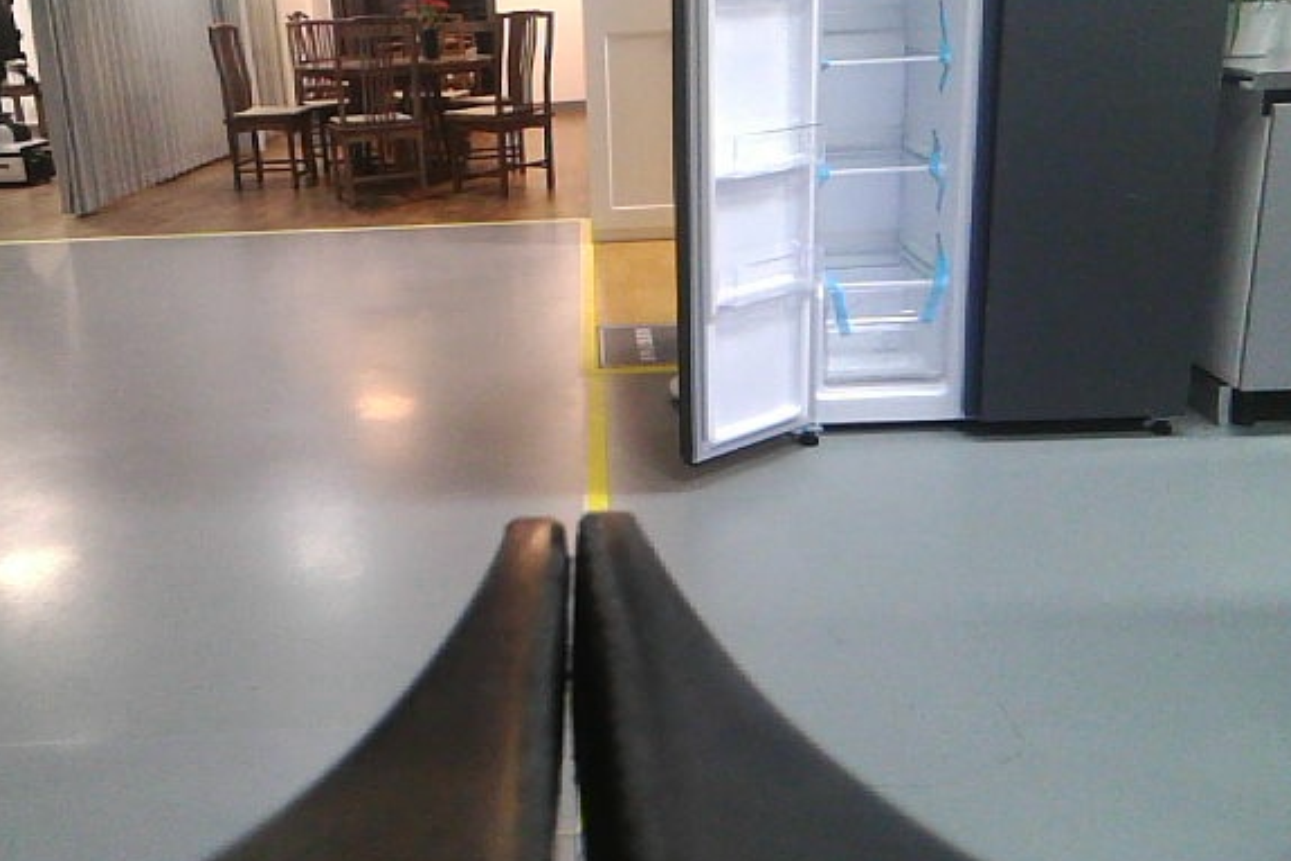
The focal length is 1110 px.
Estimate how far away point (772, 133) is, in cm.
229.5
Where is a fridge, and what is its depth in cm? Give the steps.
Location: (1100, 122)
Endpoints: (675, 146), (1211, 146)
Size in the image = 1211 - 675 = 536 px
True size ≈ 115.8 cm
Depth = focal length · true size / size in the image = 1110 · 115.8 / 536 = 239.8 cm
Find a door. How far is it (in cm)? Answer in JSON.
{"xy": [752, 169], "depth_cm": 220.3}
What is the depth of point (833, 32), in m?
2.864
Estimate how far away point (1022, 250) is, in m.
2.436
